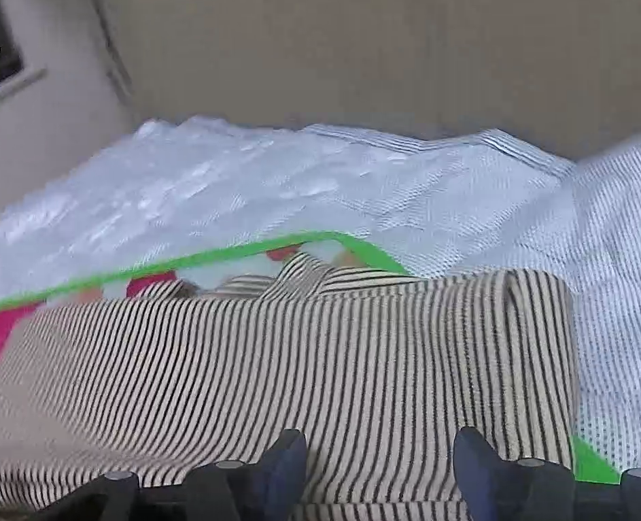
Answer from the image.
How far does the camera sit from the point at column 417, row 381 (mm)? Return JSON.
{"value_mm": 143}

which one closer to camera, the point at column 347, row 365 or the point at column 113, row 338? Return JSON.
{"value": "point at column 347, row 365"}

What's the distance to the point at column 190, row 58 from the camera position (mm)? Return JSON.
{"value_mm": 721}

